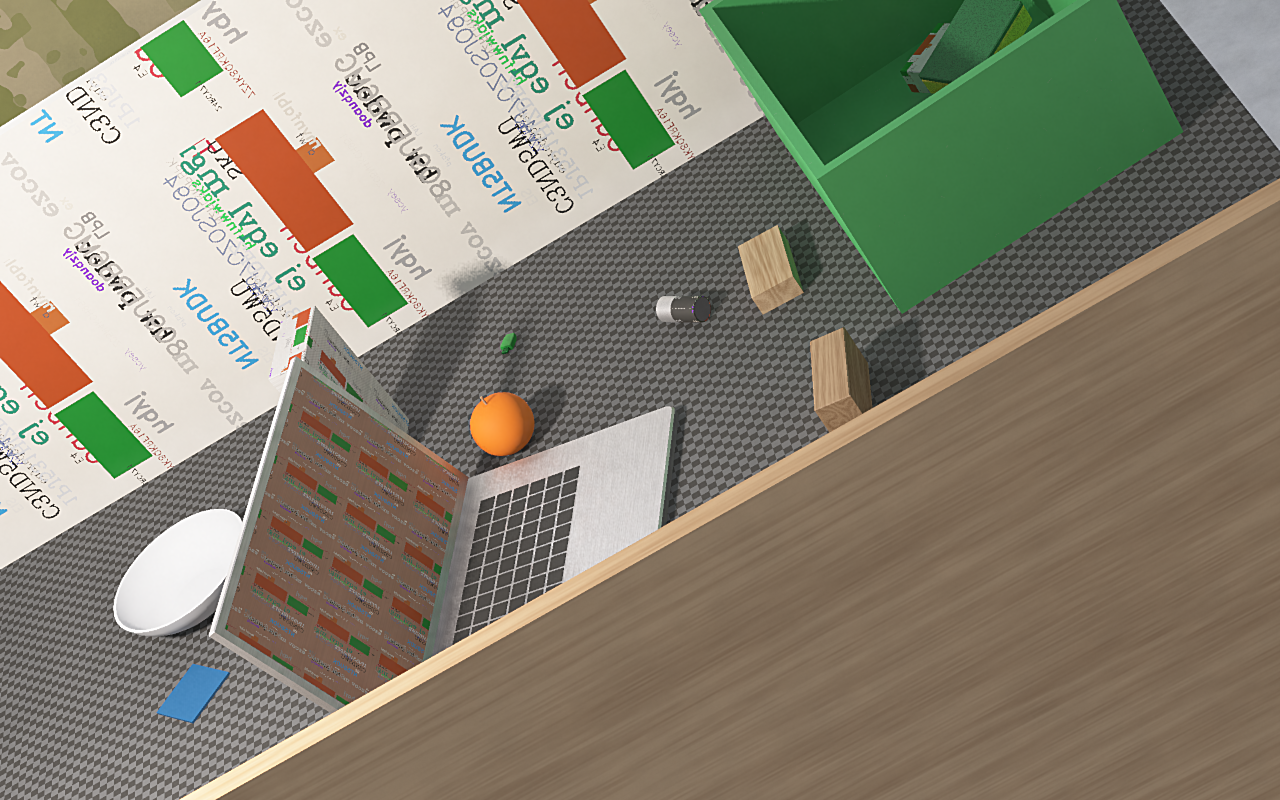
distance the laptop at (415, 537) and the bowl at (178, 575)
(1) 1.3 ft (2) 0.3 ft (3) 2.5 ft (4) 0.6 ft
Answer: 1
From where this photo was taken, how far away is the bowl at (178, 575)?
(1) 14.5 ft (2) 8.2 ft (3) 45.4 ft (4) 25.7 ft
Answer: 2
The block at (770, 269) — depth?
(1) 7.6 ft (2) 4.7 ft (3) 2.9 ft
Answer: 1
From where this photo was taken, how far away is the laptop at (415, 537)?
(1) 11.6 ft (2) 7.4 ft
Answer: 2
